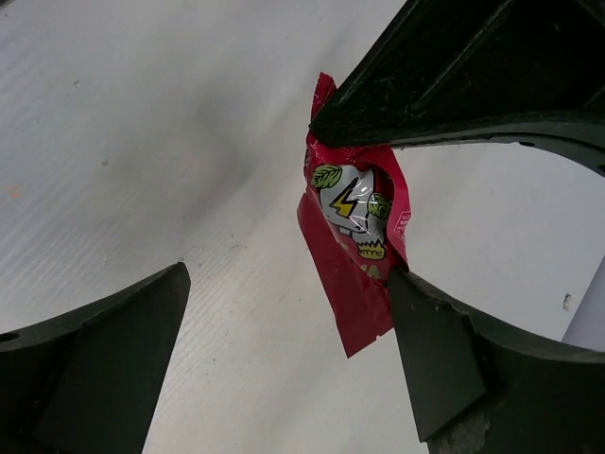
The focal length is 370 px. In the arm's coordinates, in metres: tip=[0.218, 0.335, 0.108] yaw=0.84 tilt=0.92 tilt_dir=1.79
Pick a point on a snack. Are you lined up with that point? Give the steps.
Snack: pixel (354, 246)
Where the gripper would land if it went straight down: (202, 238)
Offset right in the picture ≈ 0.014 m
Offset up in the picture ≈ 0.014 m, after correcting for the viewing angle (in raw pixels, the point is below the landing spot)
Picture right, in the arm's axes = (cos(yaw), sin(yaw)) = (cos(0.84), sin(0.84)) = (0.667, 0.745)
Picture up, in the arm's axes = (-sin(yaw), cos(yaw)) = (-0.745, 0.667)
Move = offset right · picture right + offset up · picture up = 0.014 · (0.667, 0.745) + 0.014 · (-0.745, 0.667) = (-0.001, 0.020) m
Target = tip + move = (0.218, 0.335) + (-0.001, 0.020) = (0.217, 0.355) m
Length of the move = √((-0.001)² + 0.020²) = 0.02002 m
Lined up (within 0.02 m)? 0.02002 ≥ 0.02, so no
